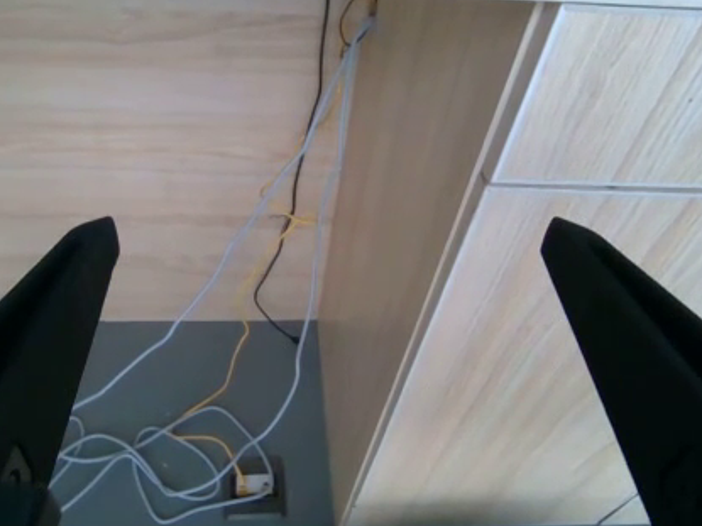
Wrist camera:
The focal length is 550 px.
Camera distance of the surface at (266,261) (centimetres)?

121.7

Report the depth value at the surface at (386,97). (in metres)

0.718

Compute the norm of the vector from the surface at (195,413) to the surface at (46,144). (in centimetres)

61.0

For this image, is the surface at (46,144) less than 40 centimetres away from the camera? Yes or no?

No.

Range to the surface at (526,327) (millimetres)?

558

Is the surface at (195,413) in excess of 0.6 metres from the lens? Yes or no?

Yes.

